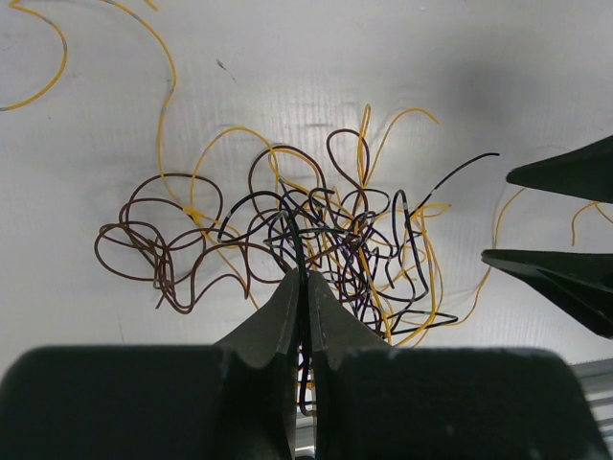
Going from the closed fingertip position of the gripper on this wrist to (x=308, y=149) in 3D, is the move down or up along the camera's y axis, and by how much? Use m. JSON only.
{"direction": "up", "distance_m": 0.079}

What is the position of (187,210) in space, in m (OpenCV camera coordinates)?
(-0.071, -0.021, 0.253)

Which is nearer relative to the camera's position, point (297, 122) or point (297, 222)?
point (297, 122)

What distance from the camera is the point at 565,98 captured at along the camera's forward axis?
0.269m

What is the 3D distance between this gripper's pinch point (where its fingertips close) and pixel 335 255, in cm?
13.2

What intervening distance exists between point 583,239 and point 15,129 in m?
0.431

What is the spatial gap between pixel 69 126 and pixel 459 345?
13.46 inches

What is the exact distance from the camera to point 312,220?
10.55 inches

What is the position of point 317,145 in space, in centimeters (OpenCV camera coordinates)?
(1.6, -6.5, 25.3)

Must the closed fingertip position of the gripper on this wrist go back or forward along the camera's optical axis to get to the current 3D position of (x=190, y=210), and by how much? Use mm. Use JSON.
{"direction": "forward", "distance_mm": 104}

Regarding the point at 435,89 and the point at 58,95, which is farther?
the point at 435,89

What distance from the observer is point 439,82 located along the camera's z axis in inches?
9.92

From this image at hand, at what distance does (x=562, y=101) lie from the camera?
27.0 cm

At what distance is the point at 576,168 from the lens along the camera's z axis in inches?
8.03

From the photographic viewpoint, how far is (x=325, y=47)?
0.769ft

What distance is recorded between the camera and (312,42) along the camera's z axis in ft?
0.762

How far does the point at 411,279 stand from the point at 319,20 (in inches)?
7.79

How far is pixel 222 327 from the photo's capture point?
11.28 inches

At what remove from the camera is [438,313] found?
313 millimetres

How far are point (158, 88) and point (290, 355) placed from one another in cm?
20.5

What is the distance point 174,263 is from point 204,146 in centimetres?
8.4

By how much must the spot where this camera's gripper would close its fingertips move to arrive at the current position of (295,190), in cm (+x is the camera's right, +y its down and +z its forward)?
(0.3, -5.2, 11.1)

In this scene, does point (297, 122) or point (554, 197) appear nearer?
point (297, 122)

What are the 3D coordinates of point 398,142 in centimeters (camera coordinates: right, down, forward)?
(7.5, -7.0, 26.1)

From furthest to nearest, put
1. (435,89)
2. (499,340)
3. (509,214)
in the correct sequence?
(499,340)
(509,214)
(435,89)

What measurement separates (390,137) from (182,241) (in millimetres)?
162

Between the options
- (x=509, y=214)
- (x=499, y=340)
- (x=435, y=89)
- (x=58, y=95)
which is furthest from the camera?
(x=499, y=340)
